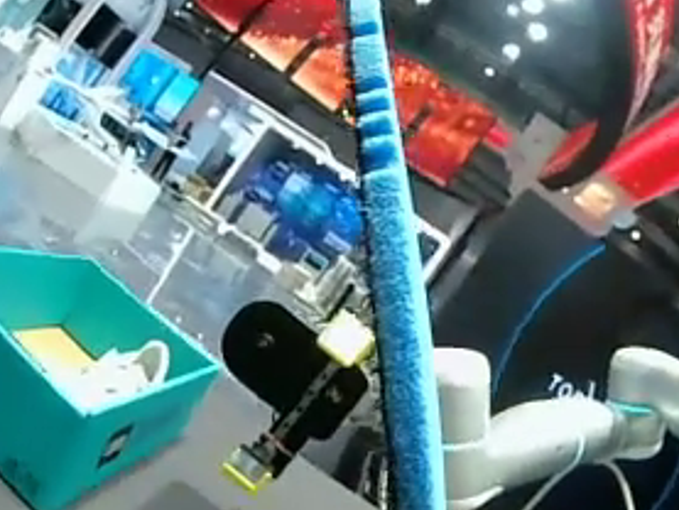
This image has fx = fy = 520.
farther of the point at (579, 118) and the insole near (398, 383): The point at (579, 118)
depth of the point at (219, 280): 5.84 meters
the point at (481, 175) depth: 7.30 meters
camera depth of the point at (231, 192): 7.25 meters
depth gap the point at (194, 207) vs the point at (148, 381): 6.25 meters
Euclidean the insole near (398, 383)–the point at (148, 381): 0.60 meters
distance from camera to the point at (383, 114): 0.09 meters
